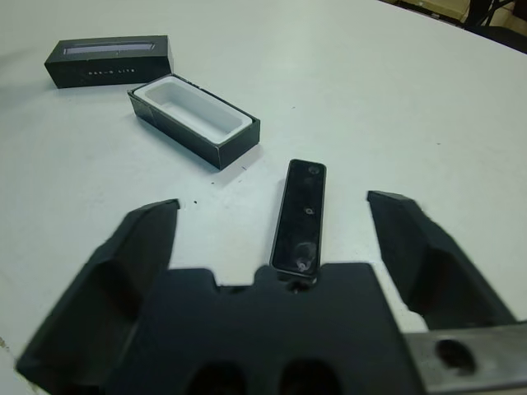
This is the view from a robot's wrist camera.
The box at (110, 61) — real length?
Roughly 4.5 inches.

